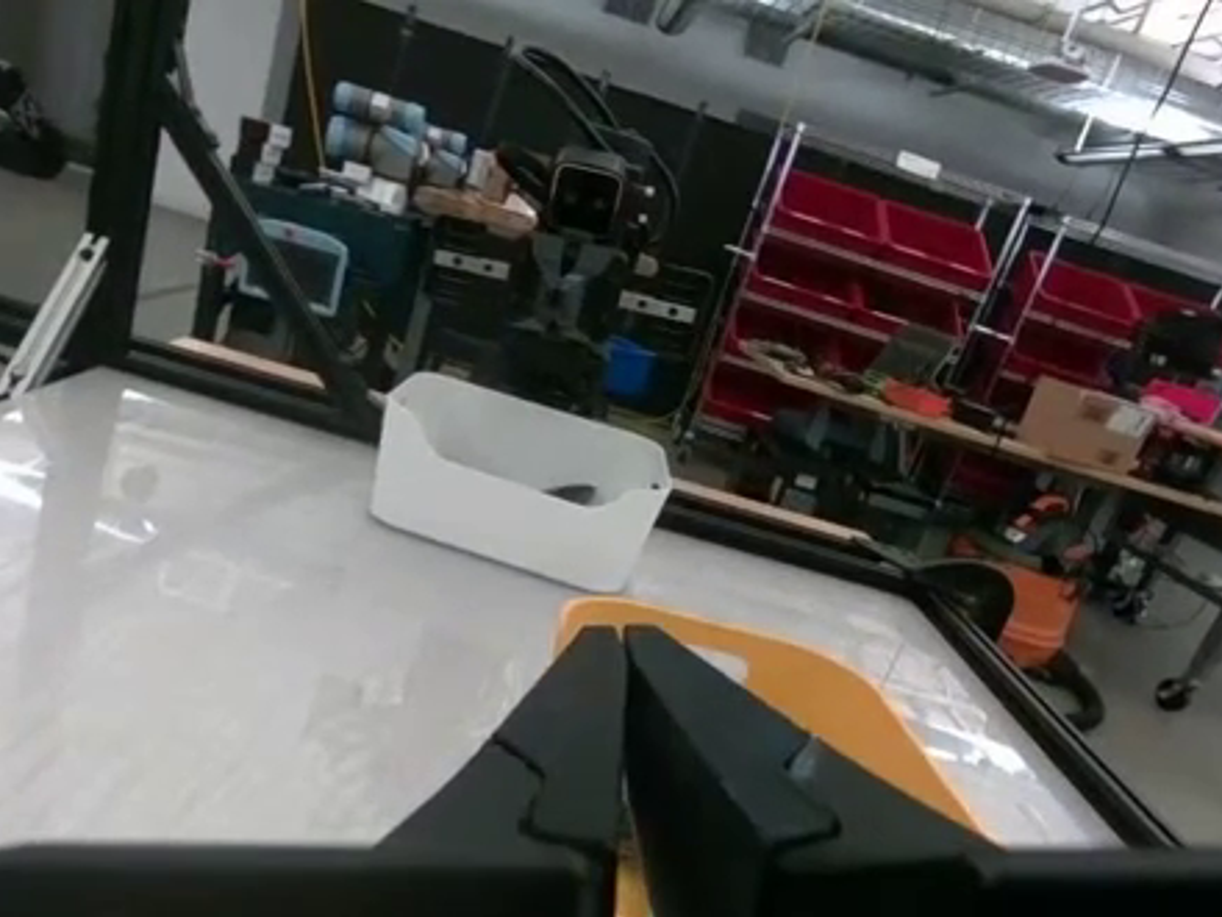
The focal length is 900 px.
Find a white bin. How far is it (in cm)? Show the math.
Location: (465, 504)
Edge pixels: (381, 442), (652, 524)
Span in pixels = √((652 − 381)² + (524 − 442)²) = 283 px
Actual span ≈ 18.2 cm
Depth = focal length × actual span / span in pixels = 900 × 18.2 / 283 = 57.9 cm
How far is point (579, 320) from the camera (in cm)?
57.3
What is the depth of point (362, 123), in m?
2.63
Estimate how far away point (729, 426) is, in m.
4.00
